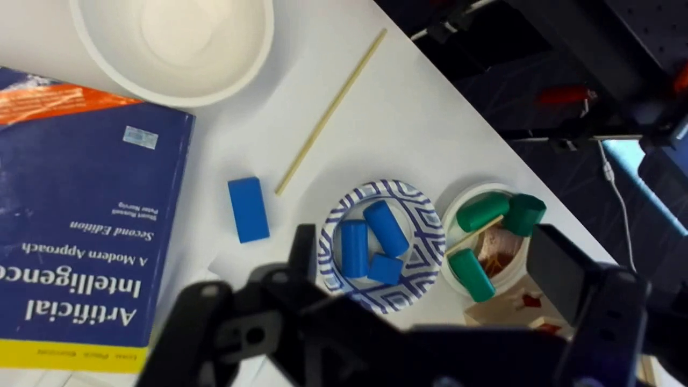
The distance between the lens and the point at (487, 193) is fifty-one centimetres.
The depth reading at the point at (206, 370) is eight centimetres.
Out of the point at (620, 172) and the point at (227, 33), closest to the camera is the point at (227, 33).
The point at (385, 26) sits forty-five centimetres from the camera.
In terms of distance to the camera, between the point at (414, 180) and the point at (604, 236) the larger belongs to the point at (604, 236).
